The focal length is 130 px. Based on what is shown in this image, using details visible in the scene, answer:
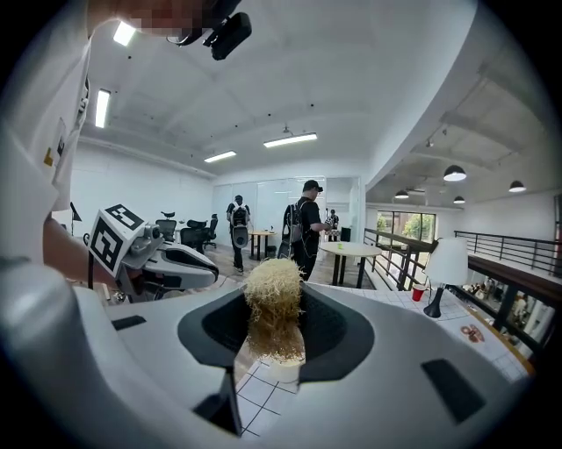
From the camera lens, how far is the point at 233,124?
3.170 metres

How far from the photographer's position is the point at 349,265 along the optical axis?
3.101 metres

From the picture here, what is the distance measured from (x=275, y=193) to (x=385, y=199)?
469.3 centimetres

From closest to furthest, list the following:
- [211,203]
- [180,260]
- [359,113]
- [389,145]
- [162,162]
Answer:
[180,260] < [389,145] < [359,113] < [162,162] < [211,203]

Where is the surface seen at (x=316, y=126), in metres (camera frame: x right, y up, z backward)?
(1.017, 2.415, -2.914)

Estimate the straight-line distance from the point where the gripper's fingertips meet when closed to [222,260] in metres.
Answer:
3.684

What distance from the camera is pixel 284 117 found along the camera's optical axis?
2802mm

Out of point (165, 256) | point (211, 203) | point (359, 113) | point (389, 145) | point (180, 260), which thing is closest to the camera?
point (165, 256)

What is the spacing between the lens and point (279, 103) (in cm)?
244.2

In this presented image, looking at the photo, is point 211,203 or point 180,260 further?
point 211,203

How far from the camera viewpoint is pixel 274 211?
13.648 feet

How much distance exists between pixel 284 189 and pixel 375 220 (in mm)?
4521

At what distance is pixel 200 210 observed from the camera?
4.944m

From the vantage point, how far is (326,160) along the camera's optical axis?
345.3 cm

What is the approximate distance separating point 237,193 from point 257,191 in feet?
2.914

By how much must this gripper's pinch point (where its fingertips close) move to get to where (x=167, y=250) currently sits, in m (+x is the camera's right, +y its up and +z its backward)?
(-0.178, 0.004, -0.080)

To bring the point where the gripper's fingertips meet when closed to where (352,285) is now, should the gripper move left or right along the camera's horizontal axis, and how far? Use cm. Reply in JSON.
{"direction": "right", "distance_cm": 136.9}

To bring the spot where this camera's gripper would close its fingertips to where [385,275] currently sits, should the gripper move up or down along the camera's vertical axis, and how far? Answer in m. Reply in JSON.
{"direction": "down", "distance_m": 0.977}

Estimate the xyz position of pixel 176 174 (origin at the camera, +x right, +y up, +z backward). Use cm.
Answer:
(-357.1, 166.9, -400.8)

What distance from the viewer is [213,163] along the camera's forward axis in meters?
4.892

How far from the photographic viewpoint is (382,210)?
16.745ft

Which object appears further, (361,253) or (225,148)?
(225,148)

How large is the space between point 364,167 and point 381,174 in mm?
941

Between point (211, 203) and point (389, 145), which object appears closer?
point (389, 145)

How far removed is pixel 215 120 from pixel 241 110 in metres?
0.865

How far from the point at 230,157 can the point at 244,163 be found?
2.551 ft

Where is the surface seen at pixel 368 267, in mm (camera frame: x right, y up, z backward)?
(2188, -1092, -2733)
